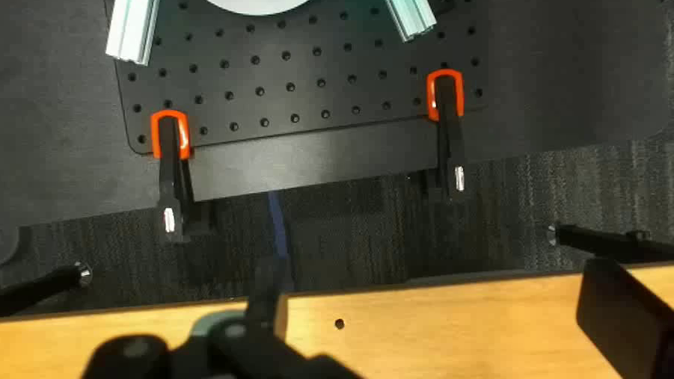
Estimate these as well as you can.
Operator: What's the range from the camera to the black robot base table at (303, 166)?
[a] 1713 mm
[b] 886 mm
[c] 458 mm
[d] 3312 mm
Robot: [c] 458 mm
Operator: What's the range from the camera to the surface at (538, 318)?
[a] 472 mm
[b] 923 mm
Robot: [a] 472 mm
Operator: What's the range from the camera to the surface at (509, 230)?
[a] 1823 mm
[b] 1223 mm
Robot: [b] 1223 mm
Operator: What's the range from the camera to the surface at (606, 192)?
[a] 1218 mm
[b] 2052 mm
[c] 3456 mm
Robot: [a] 1218 mm
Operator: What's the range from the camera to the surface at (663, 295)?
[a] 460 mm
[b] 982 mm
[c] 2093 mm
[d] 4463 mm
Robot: [a] 460 mm
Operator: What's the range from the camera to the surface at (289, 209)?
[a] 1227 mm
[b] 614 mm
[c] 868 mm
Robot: [a] 1227 mm
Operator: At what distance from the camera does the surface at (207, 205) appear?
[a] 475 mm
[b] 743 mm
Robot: [a] 475 mm
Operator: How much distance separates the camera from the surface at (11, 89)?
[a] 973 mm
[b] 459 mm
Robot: [b] 459 mm
